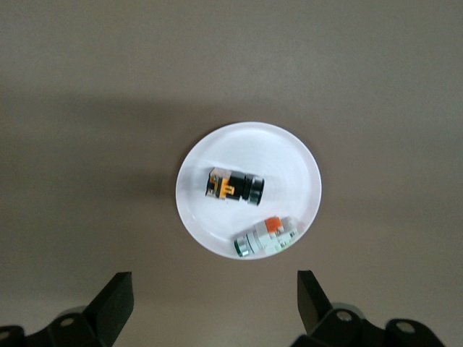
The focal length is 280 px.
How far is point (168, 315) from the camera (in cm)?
42.4
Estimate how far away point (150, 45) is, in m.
0.317
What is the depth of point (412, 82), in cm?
33.9
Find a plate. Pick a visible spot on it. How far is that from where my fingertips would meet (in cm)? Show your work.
Where the fingertips would meet: pixel (214, 276), depth ≈ 16.4 cm
Plate: pixel (262, 150), depth ≈ 35.2 cm
Forward = object depth - fingertip depth = 35.2 - 16.4 = 18.8 cm
Right of the fingertips ≈ 4.8 cm
Down from the fingertips ≈ -9.1 cm
Distance = sqrt(forward^2 + right^2 + down^2) = sqrt(18.8^2 + 4.8^2 + (-9.1)^2) = 21.4 cm
